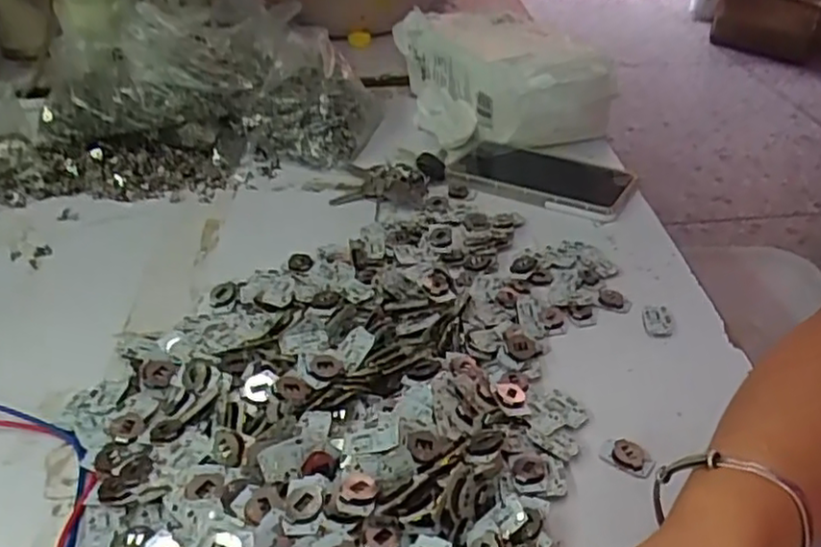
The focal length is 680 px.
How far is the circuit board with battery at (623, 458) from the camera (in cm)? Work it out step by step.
Opposite edges: (602, 444), (654, 470)
Physical size: about 3.2 cm
Apparent size = sqrt((654 - 602)^2 + (470 - 444)^2) = 58 px
Distance from the camera = focal length * physical size / apparent size = 680 * 3.2 / 58 = 37.5 cm
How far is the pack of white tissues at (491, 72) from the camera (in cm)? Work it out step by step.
Opposite edges: (409, 81), (613, 73)
Physical size: about 20.7 cm
Apparent size = sqrt((613 - 409)^2 + (81 - 73)^2) = 204 px
Distance from the camera = focal length * physical size / apparent size = 680 * 20.7 / 204 = 69.0 cm
